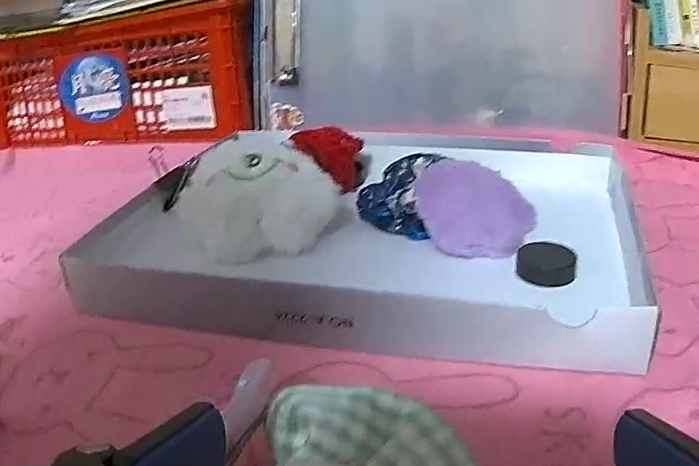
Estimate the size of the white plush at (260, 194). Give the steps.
Physical size ≈ 8.4 cm
Edge pixels: (208, 258), (297, 151)
Size in the image = √((297 − 208)² + (258 − 151)²) = 139 px
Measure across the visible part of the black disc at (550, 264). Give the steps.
Physical size ≈ 3.3 cm
Edge pixels: (516, 262), (577, 266)
Size in the image = √((577 − 516)² + (266 − 262)²) = 61 px
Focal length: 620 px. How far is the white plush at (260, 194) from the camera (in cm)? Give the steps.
Depth = focal length × physical size / size in the image = 620 × 8.4 / 139 = 37.5 cm
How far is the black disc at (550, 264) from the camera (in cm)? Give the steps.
Depth = focal length × physical size / size in the image = 620 × 3.3 / 61 = 33.5 cm
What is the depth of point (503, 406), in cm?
24.3
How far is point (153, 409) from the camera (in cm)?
24.1
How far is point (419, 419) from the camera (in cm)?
16.1
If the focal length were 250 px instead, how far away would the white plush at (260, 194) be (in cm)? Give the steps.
Depth = focal length × physical size / size in the image = 250 × 8.4 / 139 = 15.1 cm
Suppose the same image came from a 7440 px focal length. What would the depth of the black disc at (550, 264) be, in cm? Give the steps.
Depth = focal length × physical size / size in the image = 7440 × 3.3 / 61 = 402.5 cm
